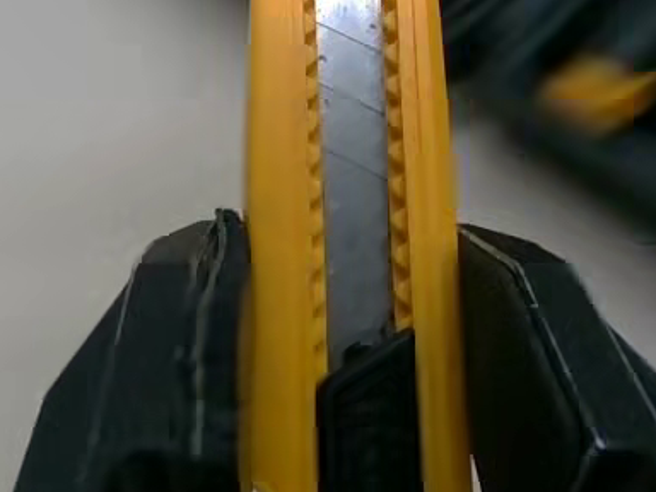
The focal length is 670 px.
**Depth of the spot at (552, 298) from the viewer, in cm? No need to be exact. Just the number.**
7

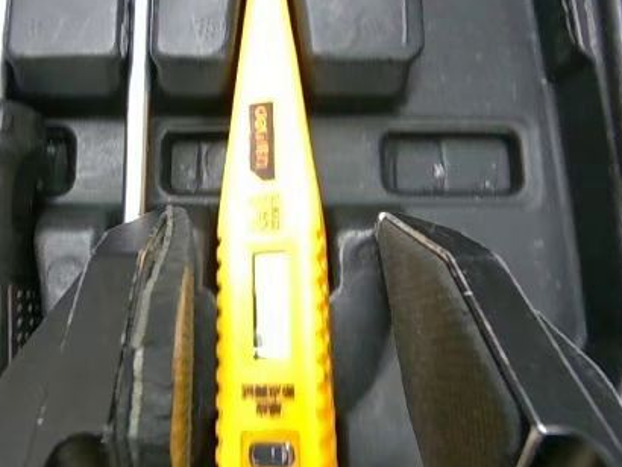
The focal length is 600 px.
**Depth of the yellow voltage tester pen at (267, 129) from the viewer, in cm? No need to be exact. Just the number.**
10

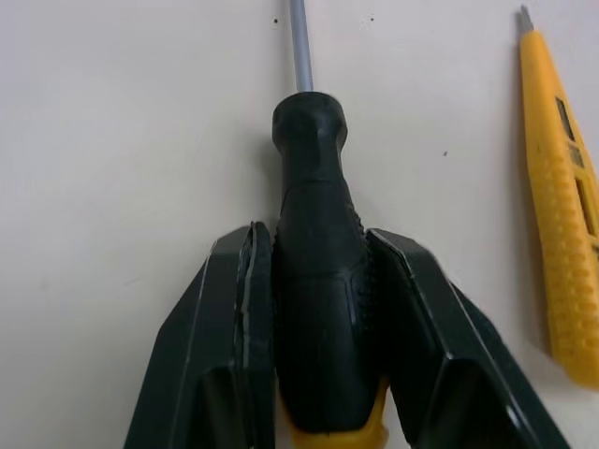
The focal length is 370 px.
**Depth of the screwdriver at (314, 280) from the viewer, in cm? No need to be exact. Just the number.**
7

